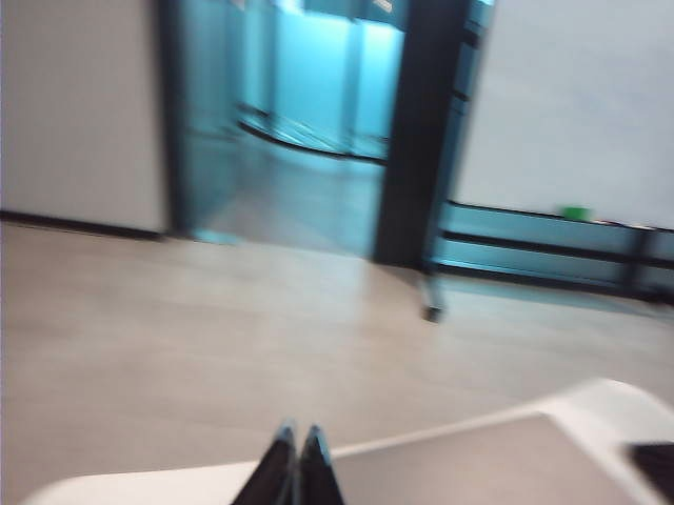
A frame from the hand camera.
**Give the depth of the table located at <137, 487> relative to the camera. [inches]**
Maybe 16.5 inches.

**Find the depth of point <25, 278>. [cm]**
Depth: 196.5 centimeters.

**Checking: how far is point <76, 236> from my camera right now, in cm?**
Depth: 236.5 centimeters.

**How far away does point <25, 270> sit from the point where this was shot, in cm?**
201.7 centimeters, roughly.

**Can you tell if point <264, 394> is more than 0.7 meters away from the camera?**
Yes

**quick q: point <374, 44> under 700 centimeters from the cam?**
Yes

